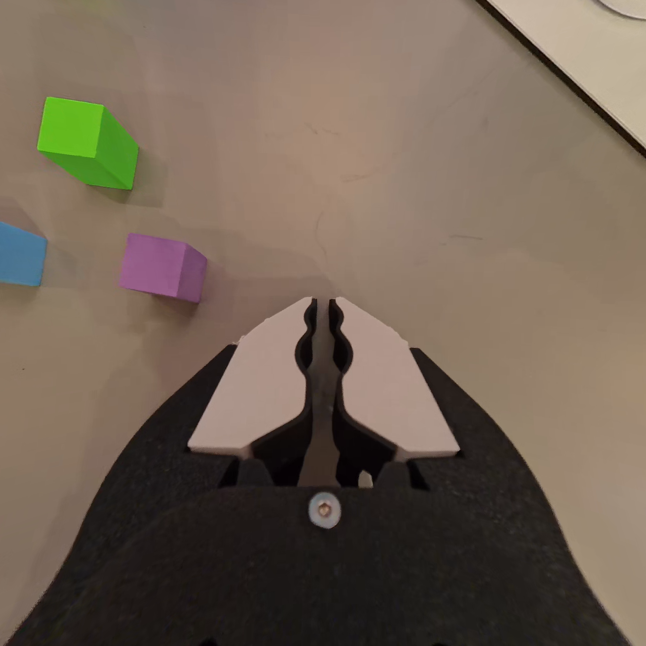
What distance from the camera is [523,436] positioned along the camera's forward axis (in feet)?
0.481

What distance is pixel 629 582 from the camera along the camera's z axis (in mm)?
143

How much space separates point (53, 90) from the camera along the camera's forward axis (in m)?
0.147

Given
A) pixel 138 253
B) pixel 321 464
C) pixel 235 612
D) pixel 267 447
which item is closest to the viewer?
pixel 235 612

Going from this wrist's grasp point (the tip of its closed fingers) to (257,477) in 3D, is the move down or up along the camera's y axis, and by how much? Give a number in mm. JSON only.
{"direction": "down", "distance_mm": 43}

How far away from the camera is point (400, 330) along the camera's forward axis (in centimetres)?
14.8

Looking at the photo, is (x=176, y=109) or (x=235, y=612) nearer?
(x=235, y=612)

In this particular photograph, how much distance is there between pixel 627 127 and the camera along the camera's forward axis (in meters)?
0.152

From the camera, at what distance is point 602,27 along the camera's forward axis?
0.156 m

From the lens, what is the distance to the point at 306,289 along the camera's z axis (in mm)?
147

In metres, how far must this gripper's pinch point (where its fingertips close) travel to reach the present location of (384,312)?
0.034

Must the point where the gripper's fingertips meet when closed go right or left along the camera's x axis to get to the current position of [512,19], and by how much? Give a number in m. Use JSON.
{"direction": "right", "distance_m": 0.107}

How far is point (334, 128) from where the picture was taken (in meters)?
0.152

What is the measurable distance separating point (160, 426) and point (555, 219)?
0.210 metres

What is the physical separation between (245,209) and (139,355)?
9.6cm

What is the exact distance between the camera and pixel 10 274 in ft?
0.417

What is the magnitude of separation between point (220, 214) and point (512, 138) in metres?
0.172

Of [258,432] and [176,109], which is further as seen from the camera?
[176,109]

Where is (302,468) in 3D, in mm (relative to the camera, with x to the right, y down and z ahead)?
(-11, 76, 142)

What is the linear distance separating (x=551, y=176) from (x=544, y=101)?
0.045 m

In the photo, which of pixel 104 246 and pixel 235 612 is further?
pixel 104 246

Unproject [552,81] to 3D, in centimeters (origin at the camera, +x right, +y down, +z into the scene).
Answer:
(13.4, -14.1, 15.8)

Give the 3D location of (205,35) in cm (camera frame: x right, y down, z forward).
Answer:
(-6.6, -16.1, 15.2)

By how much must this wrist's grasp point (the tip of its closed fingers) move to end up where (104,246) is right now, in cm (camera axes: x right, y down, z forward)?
(-11.7, -3.0, 0.1)

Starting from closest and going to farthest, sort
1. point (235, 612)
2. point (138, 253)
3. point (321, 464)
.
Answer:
point (235, 612) → point (138, 253) → point (321, 464)

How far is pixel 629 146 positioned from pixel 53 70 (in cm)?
32.6

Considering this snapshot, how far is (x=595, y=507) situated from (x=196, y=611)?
0.670ft
